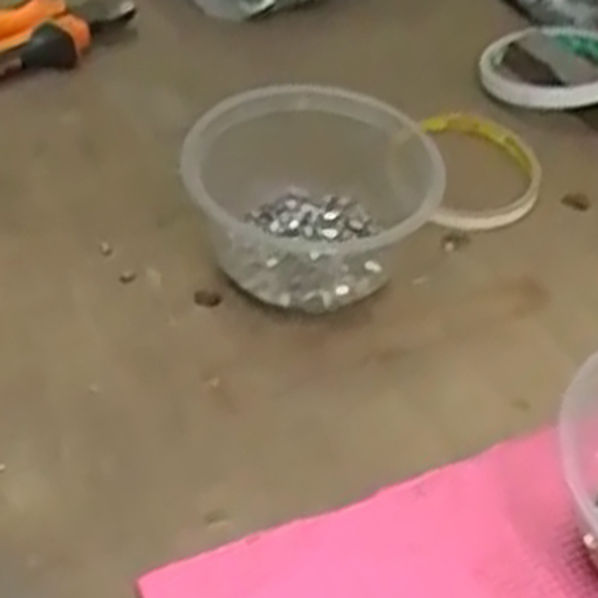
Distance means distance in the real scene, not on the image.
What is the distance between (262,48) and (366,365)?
257 millimetres

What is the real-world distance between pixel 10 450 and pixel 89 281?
0.317ft

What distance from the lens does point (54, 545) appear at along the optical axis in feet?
1.529

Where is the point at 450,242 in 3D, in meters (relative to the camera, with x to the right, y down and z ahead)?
(0.076, -0.029, 0.604)

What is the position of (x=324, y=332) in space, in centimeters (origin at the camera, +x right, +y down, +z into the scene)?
(1.2, 1.5, 54.6)

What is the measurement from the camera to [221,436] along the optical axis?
1.661 ft

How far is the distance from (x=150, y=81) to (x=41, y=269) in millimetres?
155

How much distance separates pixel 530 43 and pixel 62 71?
0.895 ft

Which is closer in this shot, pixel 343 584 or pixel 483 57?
pixel 343 584

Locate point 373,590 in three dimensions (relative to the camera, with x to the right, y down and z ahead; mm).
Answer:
(27, 106, 444)

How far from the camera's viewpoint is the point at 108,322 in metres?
0.547

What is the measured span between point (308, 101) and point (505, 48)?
19.2 cm

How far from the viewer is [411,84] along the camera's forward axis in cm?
68.6

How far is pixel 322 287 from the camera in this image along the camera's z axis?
1.803ft

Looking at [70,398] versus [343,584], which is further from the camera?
[70,398]

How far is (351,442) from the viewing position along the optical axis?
50.5 cm

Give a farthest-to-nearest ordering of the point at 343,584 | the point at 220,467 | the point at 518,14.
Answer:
the point at 518,14 > the point at 220,467 > the point at 343,584

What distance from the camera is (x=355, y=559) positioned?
1.487ft

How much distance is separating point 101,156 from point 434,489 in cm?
26.0

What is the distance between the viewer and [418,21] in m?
0.744

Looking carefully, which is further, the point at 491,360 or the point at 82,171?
the point at 82,171

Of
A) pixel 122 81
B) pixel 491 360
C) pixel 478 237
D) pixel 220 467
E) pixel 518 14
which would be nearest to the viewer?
pixel 220 467

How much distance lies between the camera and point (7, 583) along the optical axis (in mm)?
456
